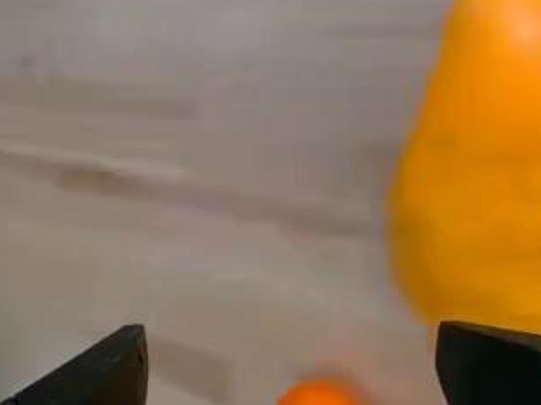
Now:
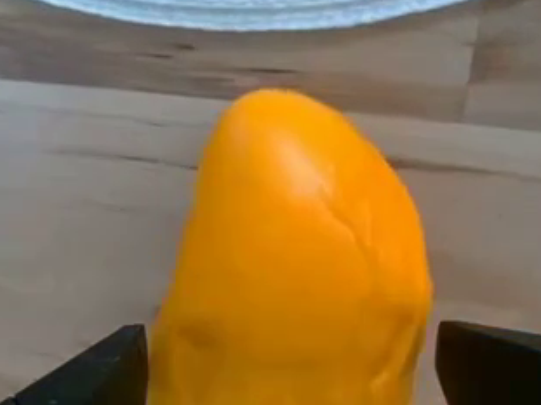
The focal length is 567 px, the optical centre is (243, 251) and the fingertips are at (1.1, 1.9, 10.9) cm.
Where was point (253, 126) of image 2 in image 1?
out of view
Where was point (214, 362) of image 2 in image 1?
[448, 159]
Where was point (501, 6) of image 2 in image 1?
out of view
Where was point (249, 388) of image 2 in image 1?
[471, 175]
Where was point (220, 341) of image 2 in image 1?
[458, 145]
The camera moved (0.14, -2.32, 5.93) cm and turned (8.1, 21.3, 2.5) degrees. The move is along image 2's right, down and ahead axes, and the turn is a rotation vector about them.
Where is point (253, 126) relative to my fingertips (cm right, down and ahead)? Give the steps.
In image 1: out of view, so can't triangulate
Depth ≈ 10.6 cm
Right of the camera = (x − centre x) × depth / focal length = (253 − 243) × 10.6 / 567 = 0.2 cm
Down from the camera = (y − centre y) × depth / focal length = (126 − 251) × 10.6 / 567 = -2.3 cm
From the fingertips = (right, down, depth) − fingertips = (0.2, -2.3, 10.6) − (1.1, 1.9, 10.9) = (-0.9, -4.2, -0.3) cm
Is that point where the fingertips would close? no
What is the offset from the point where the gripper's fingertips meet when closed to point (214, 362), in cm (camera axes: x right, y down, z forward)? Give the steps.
In image 1: (448, 159)
Lens distortion: small
Without the rotation = (448, 159) rotated by (-8.1, -21.3, -2.5) degrees = (225, 240)
Disparity in y = 240 − 362 = -122 px
Pixels from centre = 240 − 251 = -11 px
Depth = (focal length × move down − pixels from centre × move ahead) / disparity = (567 × (-2.32) − (-11) × 5.93) / (-122) = (-1315.44 − (-65.23)) / (-122) = -1250.21 / (-122) = 10.2 cm
Right of the camera = (x − centre x) × depth / focal length = (214 − 243) × 10.2 / 567 = -0.5 cm
Down from the camera = (y − centre y) × depth / focal length = (362 − 251) × 10.2 / 567 = 2.0 cm
From the fingertips = (right, down, depth) − fingertips = (-0.5, 2.0, 10.2) − (1.1, 1.9, 10.9) = (-1.6, 0.1, -0.7) cm
Is that point where the fingertips would close? yes
